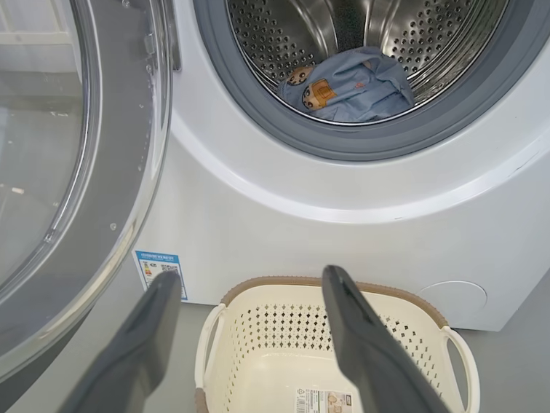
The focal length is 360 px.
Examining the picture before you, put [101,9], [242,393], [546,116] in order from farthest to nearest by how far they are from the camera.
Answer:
[242,393] → [546,116] → [101,9]

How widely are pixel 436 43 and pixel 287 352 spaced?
56.7 centimetres

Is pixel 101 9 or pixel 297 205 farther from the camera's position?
pixel 297 205

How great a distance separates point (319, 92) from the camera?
494 mm

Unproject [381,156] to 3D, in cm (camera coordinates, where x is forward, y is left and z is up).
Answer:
(39.8, -11.7, 5.5)

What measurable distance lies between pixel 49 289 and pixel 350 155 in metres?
0.315

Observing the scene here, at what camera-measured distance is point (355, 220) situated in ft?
1.433

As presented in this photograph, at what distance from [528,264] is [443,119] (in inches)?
9.37

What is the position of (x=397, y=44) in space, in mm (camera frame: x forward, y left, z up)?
(630, -212, 282)

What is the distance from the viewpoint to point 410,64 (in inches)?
25.27

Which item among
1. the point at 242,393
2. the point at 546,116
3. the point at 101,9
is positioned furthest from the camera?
the point at 242,393

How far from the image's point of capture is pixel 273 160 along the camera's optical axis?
408mm

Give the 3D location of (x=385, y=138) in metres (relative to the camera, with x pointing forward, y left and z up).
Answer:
(0.387, -0.118, 0.073)

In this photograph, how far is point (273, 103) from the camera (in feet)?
1.262

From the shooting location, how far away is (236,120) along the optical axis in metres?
0.380

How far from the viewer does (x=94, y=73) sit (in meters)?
0.229

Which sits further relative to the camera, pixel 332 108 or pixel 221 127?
pixel 332 108

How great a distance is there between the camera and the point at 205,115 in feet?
1.233

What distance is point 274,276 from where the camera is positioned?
1.549 ft

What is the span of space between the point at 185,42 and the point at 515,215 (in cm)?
39.9

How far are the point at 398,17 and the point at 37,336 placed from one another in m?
0.670

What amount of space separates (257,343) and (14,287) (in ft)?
1.270
